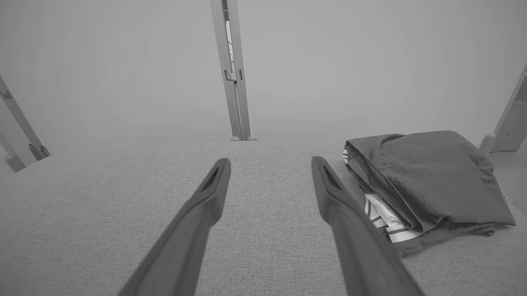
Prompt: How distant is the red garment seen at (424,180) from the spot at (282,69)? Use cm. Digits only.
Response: 55.8

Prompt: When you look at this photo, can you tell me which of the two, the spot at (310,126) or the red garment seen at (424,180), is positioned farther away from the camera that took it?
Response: spot at (310,126)

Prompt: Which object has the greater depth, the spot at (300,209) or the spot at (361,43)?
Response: spot at (361,43)

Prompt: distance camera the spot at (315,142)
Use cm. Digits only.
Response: 49.4

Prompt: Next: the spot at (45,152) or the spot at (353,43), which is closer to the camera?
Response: spot at (353,43)

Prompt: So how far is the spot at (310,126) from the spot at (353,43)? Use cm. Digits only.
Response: 30.9

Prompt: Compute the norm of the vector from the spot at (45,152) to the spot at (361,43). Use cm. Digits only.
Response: 149.3

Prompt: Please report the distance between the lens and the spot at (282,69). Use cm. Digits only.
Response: 69.9

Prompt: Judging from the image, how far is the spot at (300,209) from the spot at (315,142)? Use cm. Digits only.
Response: 23.0

